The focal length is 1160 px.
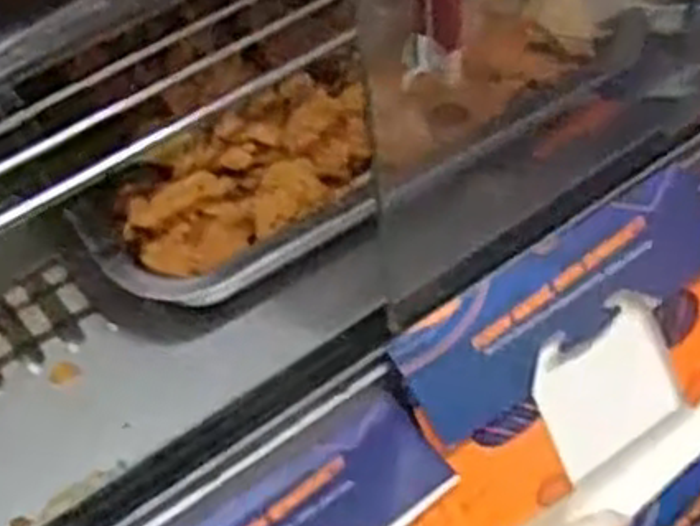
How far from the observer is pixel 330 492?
497 millimetres

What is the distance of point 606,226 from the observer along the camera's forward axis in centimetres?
53.3

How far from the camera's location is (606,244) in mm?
530

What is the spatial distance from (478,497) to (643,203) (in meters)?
0.15

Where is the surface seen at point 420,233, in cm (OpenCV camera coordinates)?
(3.4, -1.4, 55.0)

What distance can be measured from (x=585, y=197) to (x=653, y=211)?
0.107 ft

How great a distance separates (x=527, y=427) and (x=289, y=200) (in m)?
0.15

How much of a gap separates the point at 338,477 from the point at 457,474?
0.175 feet

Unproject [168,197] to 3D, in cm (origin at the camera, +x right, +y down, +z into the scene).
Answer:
(-8.2, -3.0, 53.1)

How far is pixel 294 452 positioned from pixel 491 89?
0.20 meters

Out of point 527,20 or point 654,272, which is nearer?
point 654,272

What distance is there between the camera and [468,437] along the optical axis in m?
0.51

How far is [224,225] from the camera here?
1.736 ft

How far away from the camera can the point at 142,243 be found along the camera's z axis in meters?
0.53

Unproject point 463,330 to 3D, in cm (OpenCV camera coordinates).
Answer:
(5.0, 2.9, 51.1)

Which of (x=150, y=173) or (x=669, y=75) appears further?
(x=669, y=75)

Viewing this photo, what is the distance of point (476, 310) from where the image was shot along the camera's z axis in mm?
515

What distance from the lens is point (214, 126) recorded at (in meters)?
0.55

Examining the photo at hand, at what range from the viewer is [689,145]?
55.3cm

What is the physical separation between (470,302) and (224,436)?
0.397ft
